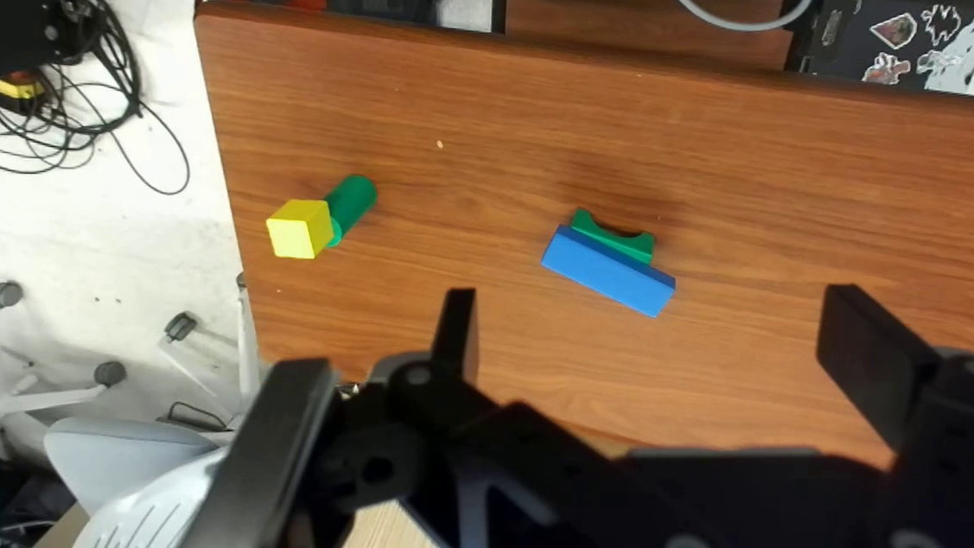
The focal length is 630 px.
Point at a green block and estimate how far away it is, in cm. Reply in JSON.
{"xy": [614, 238], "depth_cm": 44.4}
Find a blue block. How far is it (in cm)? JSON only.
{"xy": [608, 271], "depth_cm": 43.1}
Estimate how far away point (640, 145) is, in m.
0.433
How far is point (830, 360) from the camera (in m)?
0.157
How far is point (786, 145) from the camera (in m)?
0.410
